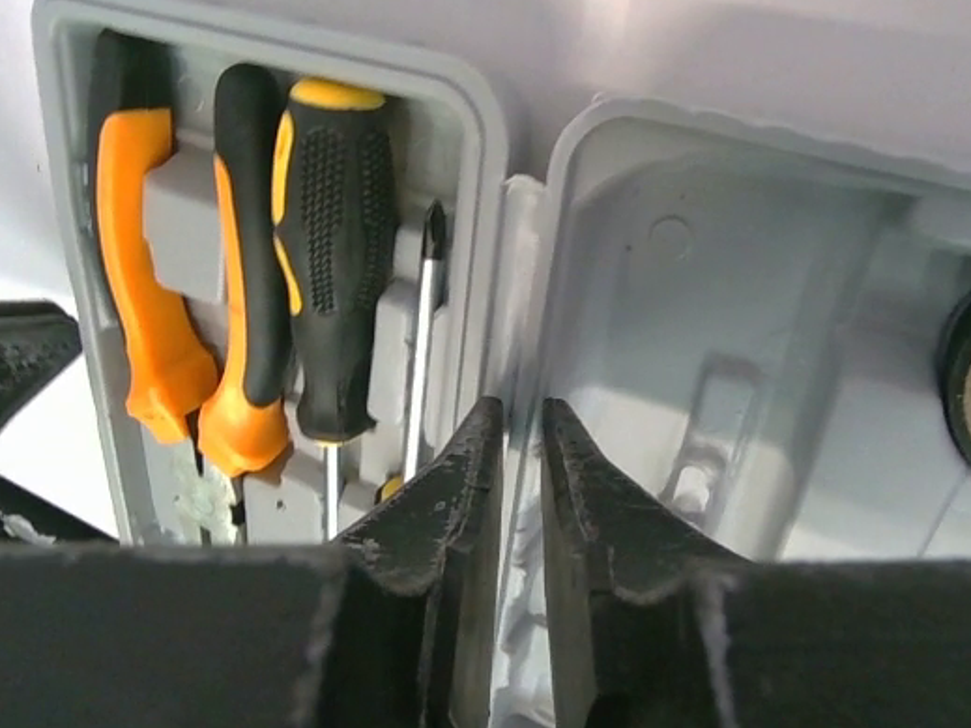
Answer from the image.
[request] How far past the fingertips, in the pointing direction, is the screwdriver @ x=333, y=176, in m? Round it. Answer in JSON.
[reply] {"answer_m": 0.03}
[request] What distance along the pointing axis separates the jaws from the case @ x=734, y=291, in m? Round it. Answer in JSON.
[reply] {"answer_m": 0.01}
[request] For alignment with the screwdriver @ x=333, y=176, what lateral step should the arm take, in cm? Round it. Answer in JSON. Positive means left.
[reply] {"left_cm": 4}
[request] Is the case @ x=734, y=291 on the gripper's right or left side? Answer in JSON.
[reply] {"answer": "right"}
